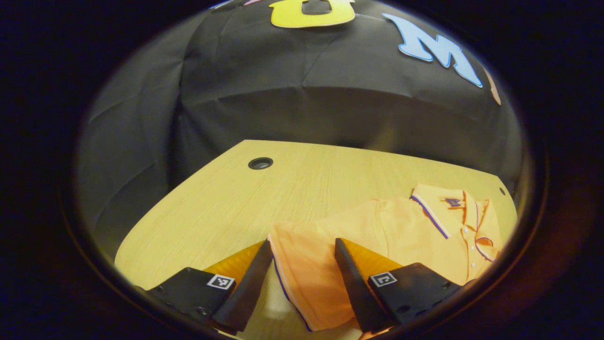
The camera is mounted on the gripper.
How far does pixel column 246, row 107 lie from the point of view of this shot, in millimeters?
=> Close to 415 millimeters.
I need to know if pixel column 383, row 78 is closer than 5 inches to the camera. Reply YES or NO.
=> NO
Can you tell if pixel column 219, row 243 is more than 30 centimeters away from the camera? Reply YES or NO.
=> NO
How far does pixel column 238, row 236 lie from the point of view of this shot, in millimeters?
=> Around 155 millimeters.
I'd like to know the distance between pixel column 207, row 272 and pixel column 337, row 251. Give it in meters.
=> Somewhere around 0.118 meters.
